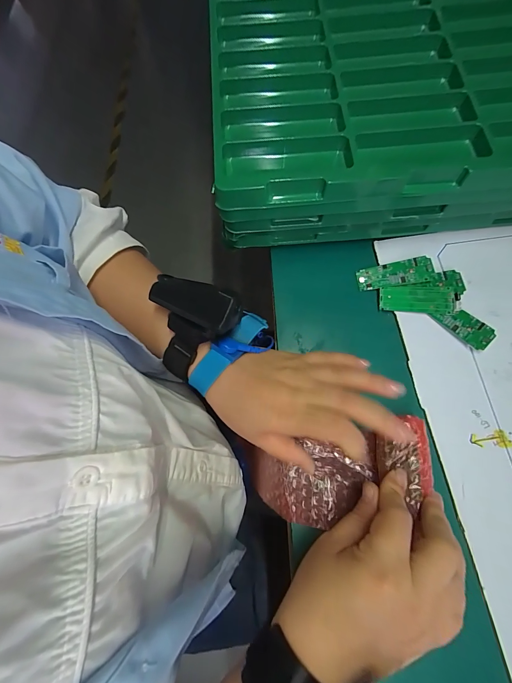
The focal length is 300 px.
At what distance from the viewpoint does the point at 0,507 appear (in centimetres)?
11.8

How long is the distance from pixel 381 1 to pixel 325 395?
44.9 centimetres

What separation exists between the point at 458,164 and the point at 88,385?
319 millimetres

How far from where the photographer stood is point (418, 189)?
0.847 ft

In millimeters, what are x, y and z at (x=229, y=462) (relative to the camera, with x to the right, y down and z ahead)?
(-26, 120, 294)

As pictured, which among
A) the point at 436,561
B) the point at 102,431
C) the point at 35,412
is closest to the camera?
the point at 35,412

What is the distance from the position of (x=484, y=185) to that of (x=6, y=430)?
1.213ft

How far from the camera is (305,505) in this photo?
0.25 meters

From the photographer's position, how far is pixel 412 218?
11.42 inches

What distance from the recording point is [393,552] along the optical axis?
0.18m

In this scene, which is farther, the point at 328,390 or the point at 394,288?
the point at 394,288

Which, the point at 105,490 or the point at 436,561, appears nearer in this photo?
the point at 105,490

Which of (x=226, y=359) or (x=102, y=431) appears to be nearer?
(x=102, y=431)

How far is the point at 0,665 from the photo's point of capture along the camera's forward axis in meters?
0.10

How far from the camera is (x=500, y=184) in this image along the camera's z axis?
257 mm

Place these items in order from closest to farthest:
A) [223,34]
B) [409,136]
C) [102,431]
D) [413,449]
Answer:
[102,431] → [413,449] → [409,136] → [223,34]

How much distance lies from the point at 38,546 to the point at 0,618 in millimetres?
23

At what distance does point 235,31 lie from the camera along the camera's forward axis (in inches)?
12.52

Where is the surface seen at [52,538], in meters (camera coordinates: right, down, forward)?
(-0.088, 0.085, 0.128)

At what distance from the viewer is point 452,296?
11.39 inches

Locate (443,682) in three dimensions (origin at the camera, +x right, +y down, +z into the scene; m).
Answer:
(0.175, 0.316, 0.275)

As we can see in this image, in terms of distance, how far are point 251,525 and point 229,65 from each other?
0.60m
